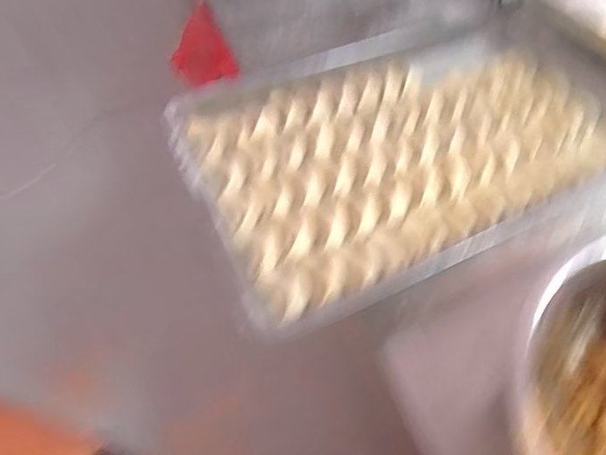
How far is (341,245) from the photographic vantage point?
1.646 ft

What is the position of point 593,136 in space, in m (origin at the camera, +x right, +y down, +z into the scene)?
(0.336, -0.103, 0.542)

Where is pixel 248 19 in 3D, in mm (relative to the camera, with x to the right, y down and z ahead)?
(-84, -321, 792)

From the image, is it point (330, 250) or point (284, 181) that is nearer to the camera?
point (330, 250)

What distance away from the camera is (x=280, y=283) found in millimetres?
481

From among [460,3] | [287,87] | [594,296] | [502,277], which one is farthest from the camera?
[460,3]

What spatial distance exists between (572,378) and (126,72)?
1.515m

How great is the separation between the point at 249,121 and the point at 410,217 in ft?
0.738

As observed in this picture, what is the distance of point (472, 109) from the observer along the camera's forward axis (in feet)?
2.012

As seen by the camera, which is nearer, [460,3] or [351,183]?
[351,183]

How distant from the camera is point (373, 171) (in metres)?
0.552

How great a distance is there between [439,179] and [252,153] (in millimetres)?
209

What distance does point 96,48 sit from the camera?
1.639 metres

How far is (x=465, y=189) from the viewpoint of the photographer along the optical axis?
525 mm

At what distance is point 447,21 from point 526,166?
28.7 cm

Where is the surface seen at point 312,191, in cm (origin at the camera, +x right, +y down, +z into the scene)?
(1.2, -3.8, 54.0)

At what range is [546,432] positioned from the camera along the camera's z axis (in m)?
0.366

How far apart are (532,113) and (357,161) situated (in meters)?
0.228

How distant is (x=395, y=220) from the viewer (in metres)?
0.507

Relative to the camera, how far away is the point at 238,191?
0.559 metres

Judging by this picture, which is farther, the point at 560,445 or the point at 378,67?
the point at 378,67

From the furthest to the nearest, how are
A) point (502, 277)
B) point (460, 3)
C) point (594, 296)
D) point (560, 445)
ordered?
1. point (460, 3)
2. point (502, 277)
3. point (594, 296)
4. point (560, 445)

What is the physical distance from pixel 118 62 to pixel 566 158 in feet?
4.662
